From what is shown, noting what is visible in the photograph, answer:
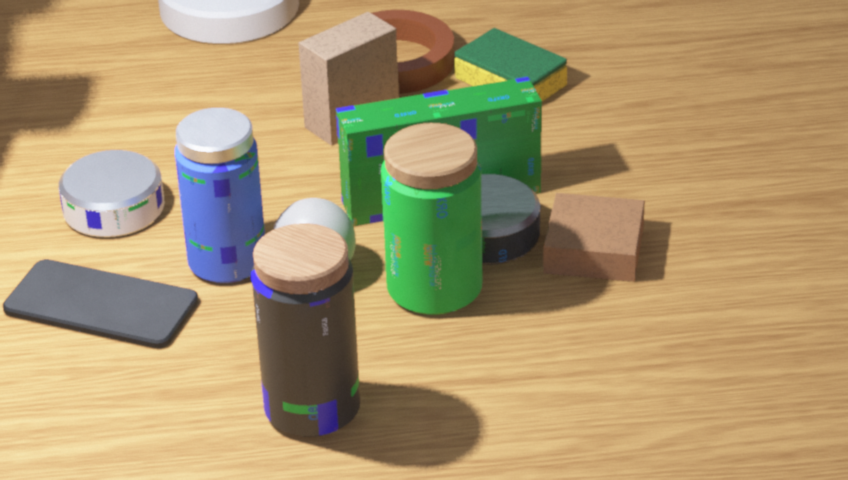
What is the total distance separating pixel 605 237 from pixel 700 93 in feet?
0.889

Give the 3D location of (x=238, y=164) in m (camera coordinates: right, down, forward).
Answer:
(-0.142, -0.058, 1.596)

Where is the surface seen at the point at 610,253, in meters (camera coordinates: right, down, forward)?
(0.147, 0.011, 1.638)

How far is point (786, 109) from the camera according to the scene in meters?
1.843

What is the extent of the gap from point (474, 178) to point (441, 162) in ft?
0.101

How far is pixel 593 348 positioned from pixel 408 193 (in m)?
0.187

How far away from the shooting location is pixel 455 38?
76.85 inches

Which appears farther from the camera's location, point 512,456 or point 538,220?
point 538,220

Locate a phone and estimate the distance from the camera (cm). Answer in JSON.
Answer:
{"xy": [101, 303], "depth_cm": 163.2}

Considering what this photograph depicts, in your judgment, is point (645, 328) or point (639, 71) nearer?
point (645, 328)

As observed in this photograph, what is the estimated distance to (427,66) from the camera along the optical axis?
187.0 cm

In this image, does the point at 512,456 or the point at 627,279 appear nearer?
the point at 512,456

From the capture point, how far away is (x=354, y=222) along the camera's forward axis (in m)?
1.716

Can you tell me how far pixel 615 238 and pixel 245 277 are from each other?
0.972 feet

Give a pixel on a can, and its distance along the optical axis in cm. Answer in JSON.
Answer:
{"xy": [111, 193], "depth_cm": 170.5}

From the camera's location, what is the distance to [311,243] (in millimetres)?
1454

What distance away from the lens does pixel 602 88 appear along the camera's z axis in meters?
1.877

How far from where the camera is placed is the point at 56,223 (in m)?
1.733

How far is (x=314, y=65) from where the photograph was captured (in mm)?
1779
